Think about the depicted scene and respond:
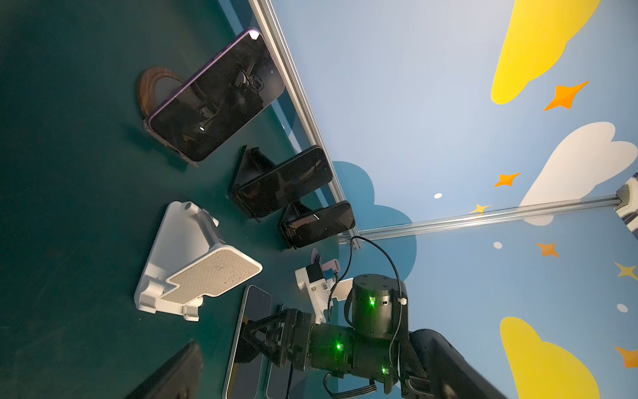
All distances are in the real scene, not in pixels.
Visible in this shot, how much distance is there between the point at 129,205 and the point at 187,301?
104 mm

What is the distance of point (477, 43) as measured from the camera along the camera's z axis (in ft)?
1.382

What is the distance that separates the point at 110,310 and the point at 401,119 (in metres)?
0.605

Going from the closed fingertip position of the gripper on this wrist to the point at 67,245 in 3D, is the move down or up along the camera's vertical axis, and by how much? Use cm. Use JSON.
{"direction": "up", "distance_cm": 2.8}

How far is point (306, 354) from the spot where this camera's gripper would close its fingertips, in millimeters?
207

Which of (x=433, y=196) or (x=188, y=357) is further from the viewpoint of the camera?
(x=433, y=196)

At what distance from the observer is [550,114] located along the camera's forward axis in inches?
20.38

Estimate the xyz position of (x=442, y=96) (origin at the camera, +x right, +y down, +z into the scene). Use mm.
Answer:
(286, -245, 502)

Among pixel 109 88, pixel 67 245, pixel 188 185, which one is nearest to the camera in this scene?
pixel 67 245

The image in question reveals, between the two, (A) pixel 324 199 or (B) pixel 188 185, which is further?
(A) pixel 324 199

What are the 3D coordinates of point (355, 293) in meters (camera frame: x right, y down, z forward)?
(0.047, 0.089, 0.263)

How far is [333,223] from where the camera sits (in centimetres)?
48.7

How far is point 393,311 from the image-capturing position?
0.247 m

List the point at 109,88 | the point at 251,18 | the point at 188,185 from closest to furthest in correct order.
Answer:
the point at 109,88
the point at 188,185
the point at 251,18

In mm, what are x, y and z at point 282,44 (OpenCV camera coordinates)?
(-58, -281, 398)

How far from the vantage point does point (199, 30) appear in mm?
327

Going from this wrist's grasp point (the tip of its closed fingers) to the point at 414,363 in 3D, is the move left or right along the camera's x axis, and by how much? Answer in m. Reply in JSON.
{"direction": "right", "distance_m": 0.105}

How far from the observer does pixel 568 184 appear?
0.683m

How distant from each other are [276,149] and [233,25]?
218 mm

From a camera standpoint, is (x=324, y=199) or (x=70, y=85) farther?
(x=324, y=199)

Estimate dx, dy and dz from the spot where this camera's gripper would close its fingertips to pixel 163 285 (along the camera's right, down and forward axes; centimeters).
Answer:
(-14.6, 1.5, 12.0)

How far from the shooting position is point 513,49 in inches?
16.73

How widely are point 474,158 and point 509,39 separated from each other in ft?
0.935

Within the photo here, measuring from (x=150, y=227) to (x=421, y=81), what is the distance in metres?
0.547

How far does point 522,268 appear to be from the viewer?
0.724 metres

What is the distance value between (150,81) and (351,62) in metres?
0.369

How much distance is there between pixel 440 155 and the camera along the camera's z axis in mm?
628
